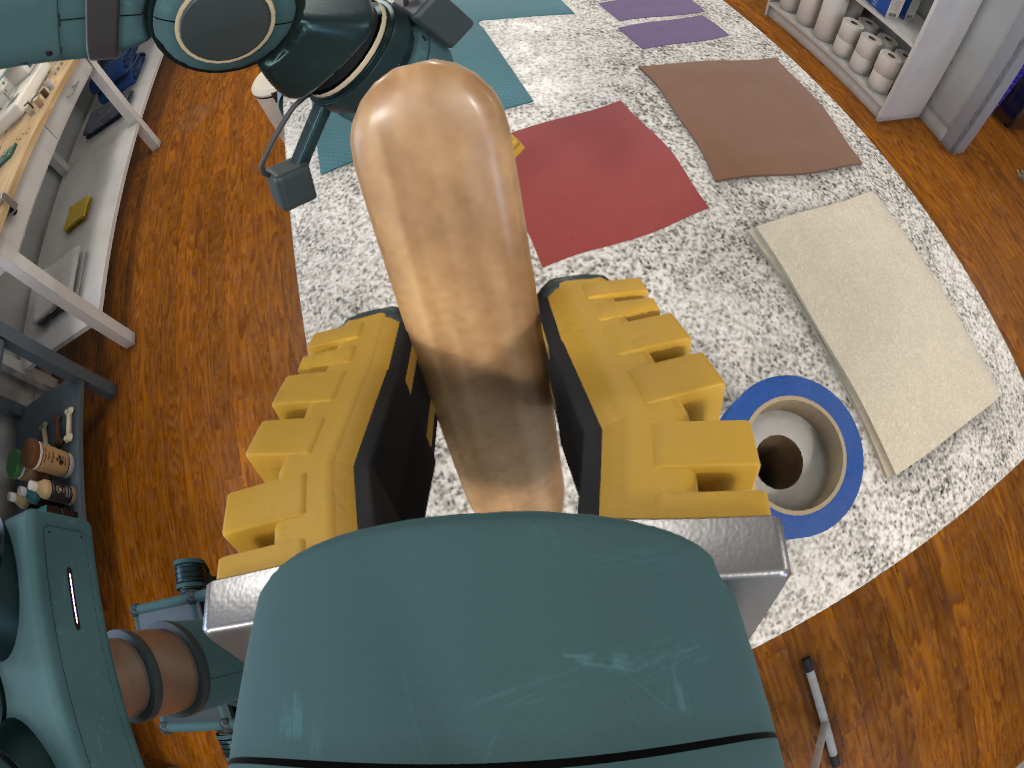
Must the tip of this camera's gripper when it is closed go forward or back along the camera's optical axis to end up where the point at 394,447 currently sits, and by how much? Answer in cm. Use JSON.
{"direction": "back", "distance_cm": 2.6}

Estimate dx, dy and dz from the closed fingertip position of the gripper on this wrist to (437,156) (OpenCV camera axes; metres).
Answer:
(-0.007, -0.038, -0.035)

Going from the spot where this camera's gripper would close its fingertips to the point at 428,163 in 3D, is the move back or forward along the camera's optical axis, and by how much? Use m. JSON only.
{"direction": "back", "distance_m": 0.035}

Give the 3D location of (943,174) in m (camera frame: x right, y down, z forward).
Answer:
(1.937, -0.940, 1.534)

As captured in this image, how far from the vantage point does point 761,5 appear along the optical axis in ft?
6.611

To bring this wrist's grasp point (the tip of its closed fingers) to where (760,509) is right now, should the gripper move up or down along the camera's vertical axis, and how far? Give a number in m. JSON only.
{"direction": "down", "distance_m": 0.019}

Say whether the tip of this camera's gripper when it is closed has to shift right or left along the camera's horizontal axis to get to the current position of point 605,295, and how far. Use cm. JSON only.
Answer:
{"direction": "right", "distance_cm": 2.6}

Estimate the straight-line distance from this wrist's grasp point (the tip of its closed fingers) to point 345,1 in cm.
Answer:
20.7

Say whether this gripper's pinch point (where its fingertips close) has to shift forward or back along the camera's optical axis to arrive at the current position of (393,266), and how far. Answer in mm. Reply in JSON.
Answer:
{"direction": "back", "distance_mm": 20}

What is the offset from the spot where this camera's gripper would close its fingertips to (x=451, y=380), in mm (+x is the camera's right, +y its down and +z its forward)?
(-8, 2, -2)

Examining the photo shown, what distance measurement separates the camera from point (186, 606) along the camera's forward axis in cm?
79.3

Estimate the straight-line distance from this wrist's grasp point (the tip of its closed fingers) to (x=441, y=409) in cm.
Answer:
1.5

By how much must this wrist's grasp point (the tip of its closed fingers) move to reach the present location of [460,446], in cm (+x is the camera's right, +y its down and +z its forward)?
(-0.7, 1.9, 1.3)

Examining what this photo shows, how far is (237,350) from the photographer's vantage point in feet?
5.089

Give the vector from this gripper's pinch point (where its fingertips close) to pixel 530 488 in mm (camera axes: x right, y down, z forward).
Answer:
(12, 33, 25)

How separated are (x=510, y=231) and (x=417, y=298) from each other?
0.024m

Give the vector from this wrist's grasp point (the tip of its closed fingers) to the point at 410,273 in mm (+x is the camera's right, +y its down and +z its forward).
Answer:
(-14, -20, -20)

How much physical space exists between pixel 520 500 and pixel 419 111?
109mm

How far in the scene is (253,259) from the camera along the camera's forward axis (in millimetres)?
1680

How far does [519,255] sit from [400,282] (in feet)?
0.082
